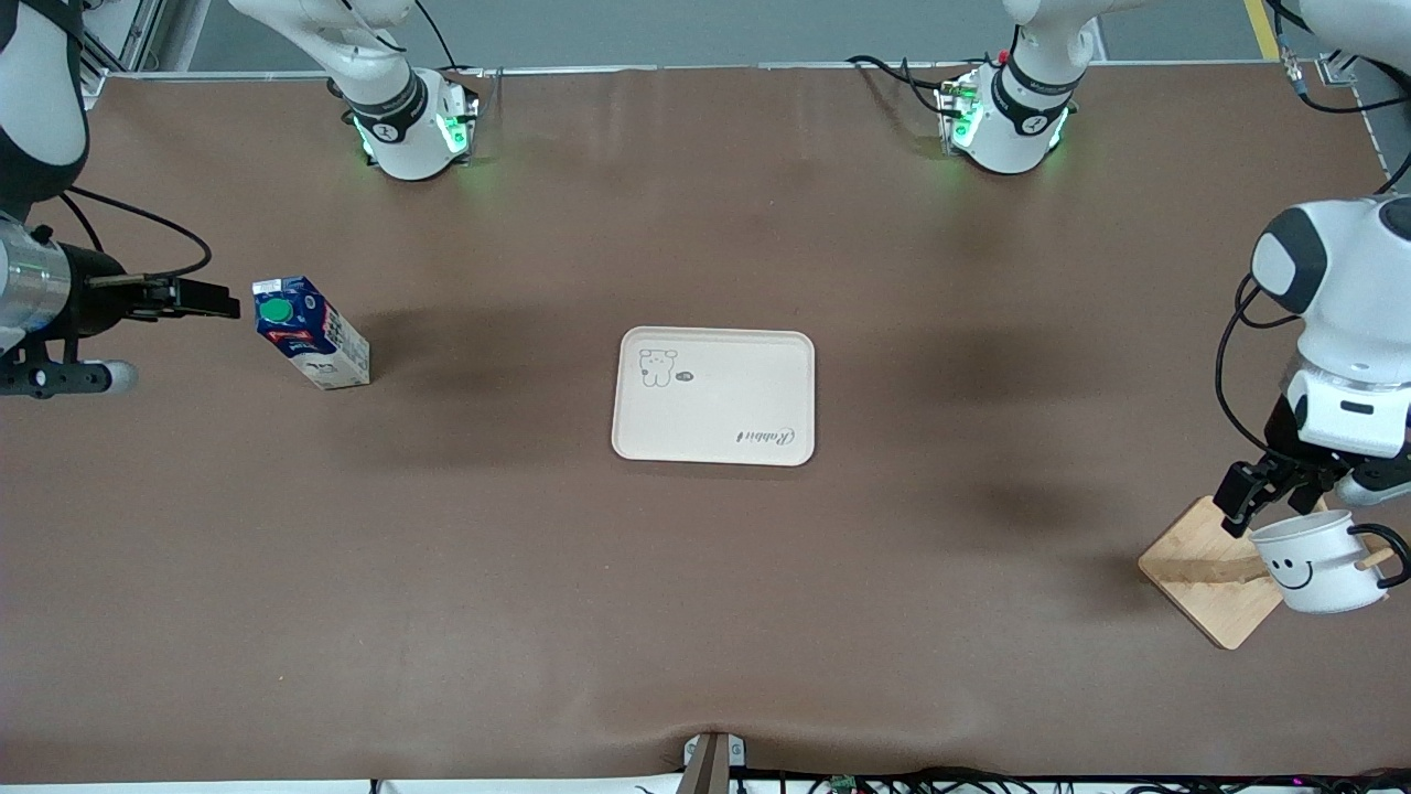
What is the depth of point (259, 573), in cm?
104.8
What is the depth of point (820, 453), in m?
1.092
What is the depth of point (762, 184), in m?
1.258
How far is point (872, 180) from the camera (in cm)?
127.2
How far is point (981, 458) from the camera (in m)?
1.088
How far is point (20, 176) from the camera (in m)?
0.461
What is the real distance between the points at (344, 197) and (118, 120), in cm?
48.1
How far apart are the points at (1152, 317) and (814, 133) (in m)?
0.640
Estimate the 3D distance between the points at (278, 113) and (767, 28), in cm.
162.6
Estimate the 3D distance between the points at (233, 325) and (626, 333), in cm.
64.6
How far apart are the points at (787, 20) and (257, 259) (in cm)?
188.1
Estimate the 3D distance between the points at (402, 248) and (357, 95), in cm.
24.5
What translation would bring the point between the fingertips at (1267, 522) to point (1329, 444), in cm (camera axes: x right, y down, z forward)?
-7.4, -9.3, -16.4
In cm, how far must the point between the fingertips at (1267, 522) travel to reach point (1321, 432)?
21.1
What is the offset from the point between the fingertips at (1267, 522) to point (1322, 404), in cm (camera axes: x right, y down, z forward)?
-7.3, -12.7, -15.5
